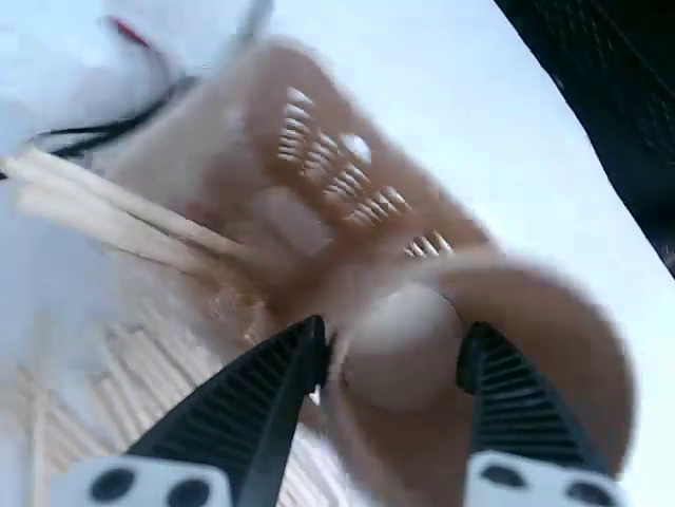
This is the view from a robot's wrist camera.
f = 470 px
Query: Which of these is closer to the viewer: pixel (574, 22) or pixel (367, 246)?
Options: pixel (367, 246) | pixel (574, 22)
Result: pixel (367, 246)
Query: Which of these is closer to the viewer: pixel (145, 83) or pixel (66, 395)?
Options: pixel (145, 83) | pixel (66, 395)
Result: pixel (66, 395)
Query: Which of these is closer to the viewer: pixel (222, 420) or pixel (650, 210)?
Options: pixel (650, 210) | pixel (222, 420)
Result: pixel (222, 420)
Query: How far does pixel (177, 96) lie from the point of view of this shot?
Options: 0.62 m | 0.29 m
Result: 0.29 m
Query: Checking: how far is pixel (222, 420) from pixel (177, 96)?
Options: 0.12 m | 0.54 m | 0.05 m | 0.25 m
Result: 0.25 m
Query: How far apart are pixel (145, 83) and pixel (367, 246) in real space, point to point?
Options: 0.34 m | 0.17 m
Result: 0.17 m
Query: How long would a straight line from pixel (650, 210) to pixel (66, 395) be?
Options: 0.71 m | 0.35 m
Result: 0.71 m
